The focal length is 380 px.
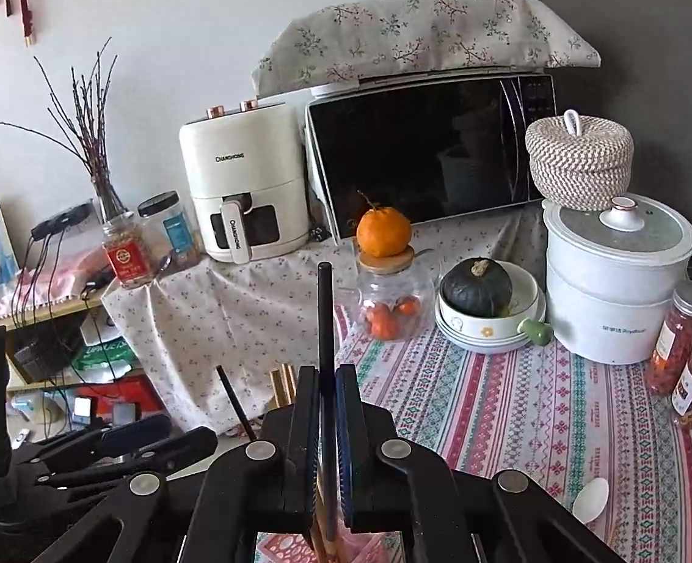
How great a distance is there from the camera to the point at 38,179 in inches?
32.04

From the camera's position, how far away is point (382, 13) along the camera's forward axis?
1.521 feet

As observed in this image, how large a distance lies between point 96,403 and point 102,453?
891 millimetres

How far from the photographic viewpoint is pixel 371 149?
0.585m

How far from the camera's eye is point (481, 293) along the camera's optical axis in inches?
19.30

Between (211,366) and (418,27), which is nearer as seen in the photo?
(418,27)

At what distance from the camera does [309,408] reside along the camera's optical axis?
0.310 feet

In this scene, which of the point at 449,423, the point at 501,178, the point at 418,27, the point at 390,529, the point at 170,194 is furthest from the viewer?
the point at 170,194

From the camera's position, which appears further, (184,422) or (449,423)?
(184,422)

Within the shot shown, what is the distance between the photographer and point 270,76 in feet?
1.524

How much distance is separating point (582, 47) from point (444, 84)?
26.8cm

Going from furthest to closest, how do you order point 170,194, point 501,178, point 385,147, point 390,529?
point 170,194 → point 501,178 → point 385,147 → point 390,529

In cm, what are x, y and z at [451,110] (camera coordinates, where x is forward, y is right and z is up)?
(56.4, 17.7, 28.2)

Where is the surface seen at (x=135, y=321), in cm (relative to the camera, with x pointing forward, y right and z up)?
(73.7, -46.4, -9.0)

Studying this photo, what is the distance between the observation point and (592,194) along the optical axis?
414mm

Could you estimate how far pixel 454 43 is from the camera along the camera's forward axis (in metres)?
0.492

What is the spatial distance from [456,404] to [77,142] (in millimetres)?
1041

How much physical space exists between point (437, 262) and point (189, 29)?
2.562 ft

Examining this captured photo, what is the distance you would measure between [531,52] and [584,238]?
336 millimetres

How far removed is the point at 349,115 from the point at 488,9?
0.304 metres

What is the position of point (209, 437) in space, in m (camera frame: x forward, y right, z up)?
(0.188, -0.076, -0.088)

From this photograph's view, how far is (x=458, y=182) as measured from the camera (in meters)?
0.633
